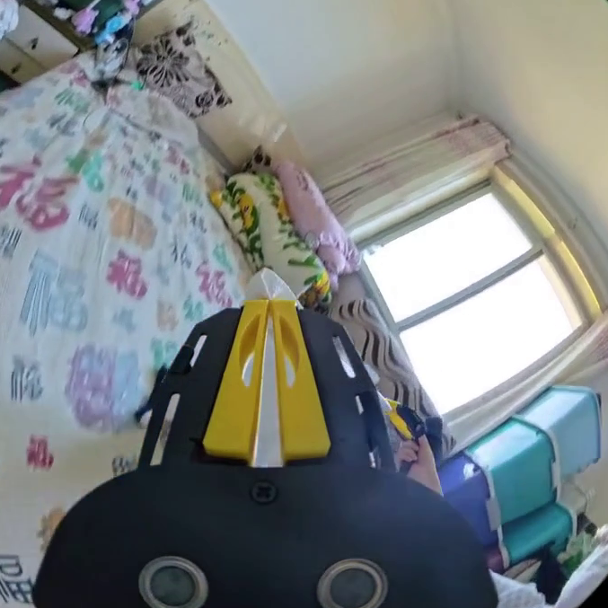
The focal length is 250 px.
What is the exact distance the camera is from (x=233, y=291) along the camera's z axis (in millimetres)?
927

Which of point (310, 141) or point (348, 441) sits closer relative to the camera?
point (348, 441)

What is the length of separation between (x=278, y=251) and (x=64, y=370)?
1.041 m

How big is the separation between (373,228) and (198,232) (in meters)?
1.333

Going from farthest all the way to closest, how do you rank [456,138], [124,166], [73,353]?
[456,138] → [124,166] → [73,353]

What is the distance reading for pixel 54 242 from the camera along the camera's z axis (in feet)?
0.994

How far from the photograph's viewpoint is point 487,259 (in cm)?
153.7

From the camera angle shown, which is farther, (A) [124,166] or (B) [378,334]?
(B) [378,334]

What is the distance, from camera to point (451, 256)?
165.0 centimetres

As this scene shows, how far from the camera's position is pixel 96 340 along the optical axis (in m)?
0.344

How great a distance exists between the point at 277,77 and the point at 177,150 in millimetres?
945

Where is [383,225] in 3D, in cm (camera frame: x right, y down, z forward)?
(60.8, -57.5, 179.3)

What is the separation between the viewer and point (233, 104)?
1.249 metres

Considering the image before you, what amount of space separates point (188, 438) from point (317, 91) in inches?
81.28

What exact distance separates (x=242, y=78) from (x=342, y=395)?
5.880ft

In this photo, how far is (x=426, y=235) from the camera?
1762mm

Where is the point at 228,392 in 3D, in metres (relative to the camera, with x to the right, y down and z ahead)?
(-0.023, 0.028, 0.074)

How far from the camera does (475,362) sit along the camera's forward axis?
1.416 metres

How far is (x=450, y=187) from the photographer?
63.55 inches

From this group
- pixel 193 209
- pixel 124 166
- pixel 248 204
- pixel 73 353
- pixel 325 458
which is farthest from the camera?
pixel 248 204

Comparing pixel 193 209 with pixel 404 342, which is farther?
pixel 404 342

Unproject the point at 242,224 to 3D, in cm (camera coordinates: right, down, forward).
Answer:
(-30.1, -39.7, 119.6)

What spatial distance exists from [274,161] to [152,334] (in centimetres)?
153.7
